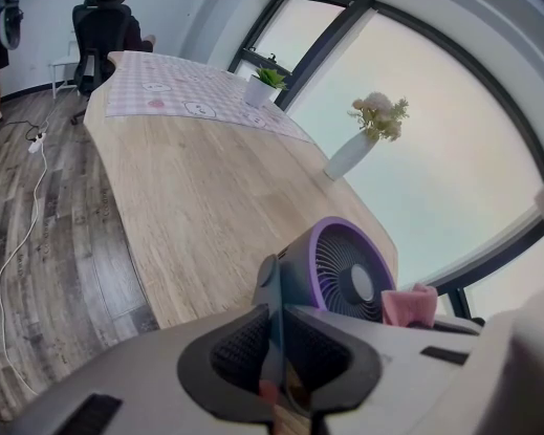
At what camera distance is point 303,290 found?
11.5 cm

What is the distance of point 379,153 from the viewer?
81.1 cm

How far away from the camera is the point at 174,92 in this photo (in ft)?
1.065

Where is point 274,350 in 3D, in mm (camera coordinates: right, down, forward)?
(1, 96, 92)

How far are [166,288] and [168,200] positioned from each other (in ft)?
0.335

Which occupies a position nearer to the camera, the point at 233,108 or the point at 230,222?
the point at 230,222

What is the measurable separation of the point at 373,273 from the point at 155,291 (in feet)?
0.804

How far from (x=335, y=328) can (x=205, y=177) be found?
23.3cm

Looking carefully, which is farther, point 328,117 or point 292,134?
point 328,117

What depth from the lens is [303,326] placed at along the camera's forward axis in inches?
3.24

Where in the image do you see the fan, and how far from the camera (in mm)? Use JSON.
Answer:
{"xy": [344, 273], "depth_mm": 147}

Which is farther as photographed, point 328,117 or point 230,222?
point 328,117

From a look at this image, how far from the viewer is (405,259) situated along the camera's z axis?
79.9cm

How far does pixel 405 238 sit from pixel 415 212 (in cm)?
17.2

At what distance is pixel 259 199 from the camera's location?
256mm

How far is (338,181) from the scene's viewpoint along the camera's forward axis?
1.803 feet

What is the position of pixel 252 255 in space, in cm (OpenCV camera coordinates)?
(-2.5, 4.7, 19.1)

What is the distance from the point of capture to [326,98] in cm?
95.5
